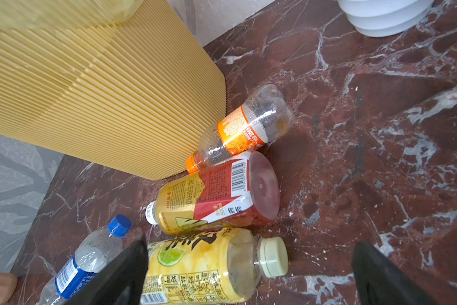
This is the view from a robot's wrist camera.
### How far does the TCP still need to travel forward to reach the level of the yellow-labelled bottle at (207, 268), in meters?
It's 0.067 m.

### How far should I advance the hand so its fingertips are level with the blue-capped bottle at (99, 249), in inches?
Still 6.4 in.

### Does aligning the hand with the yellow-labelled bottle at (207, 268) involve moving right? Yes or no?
no

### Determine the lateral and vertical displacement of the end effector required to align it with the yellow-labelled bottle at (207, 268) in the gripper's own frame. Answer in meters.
Move the gripper 0.034 m to the left and 0.118 m down.

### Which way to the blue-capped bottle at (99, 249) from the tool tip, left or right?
Left, that's it.

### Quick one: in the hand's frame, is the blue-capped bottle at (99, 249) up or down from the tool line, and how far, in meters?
The up/down offset of the blue-capped bottle at (99, 249) from the tool axis, in the gripper's own frame, is 0.222 m down.

